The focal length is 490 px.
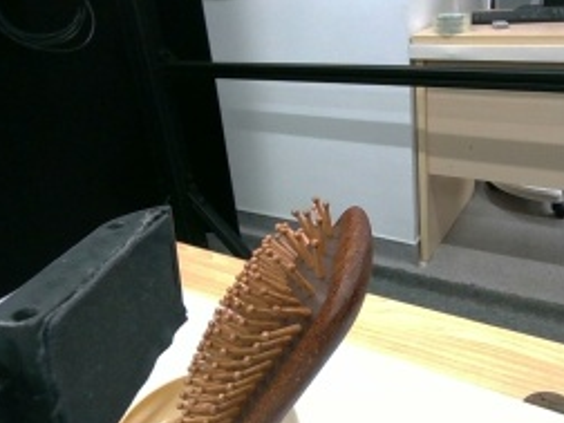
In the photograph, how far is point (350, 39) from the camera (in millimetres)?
1358

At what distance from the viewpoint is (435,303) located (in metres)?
1.392

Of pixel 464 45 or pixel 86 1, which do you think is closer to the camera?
pixel 464 45

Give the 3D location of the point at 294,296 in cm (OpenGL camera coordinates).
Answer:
(0.5, -3.0, -17.5)

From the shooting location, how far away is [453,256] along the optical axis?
1.578 metres

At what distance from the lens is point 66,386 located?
6.9 cm

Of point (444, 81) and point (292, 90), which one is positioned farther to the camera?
point (292, 90)

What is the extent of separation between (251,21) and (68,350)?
1591mm

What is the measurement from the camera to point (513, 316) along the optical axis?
4.198ft

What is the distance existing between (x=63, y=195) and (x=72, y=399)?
1.579 m

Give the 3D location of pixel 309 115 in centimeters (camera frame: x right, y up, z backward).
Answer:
(9.5, 31.1, -156.4)

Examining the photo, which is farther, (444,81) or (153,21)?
(153,21)

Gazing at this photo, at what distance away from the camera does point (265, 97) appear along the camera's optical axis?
163.8cm

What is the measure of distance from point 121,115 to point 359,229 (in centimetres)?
152.2

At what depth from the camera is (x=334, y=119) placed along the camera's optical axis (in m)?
1.520

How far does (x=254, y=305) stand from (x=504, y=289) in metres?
1.385

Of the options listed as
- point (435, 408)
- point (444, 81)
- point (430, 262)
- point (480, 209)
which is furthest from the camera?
point (480, 209)

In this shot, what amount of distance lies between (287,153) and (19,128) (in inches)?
30.14

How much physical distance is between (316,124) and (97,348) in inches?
59.98

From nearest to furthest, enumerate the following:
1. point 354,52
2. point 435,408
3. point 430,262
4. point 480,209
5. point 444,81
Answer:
point 435,408
point 444,81
point 354,52
point 430,262
point 480,209

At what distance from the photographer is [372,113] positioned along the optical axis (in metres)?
1.433

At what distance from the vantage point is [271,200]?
5.957 feet

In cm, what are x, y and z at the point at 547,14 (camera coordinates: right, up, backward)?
(75.4, 56.3, -126.8)
